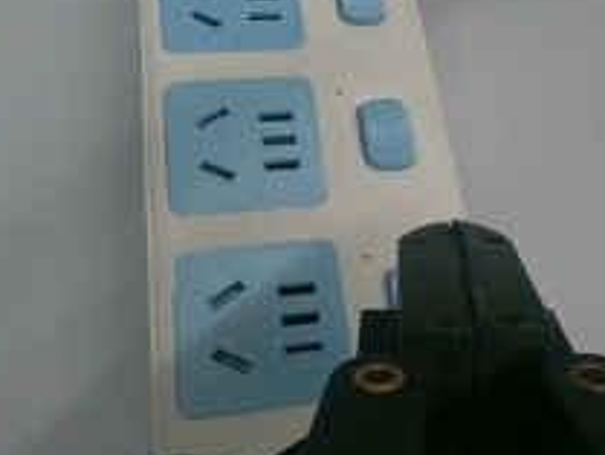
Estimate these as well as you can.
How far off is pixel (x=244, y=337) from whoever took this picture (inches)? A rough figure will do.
5
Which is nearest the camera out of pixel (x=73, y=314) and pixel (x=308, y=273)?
pixel (x=308, y=273)
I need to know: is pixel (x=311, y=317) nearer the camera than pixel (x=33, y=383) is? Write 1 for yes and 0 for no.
1
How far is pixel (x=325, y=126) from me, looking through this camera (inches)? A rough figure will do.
6
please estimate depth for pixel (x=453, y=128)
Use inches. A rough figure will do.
7
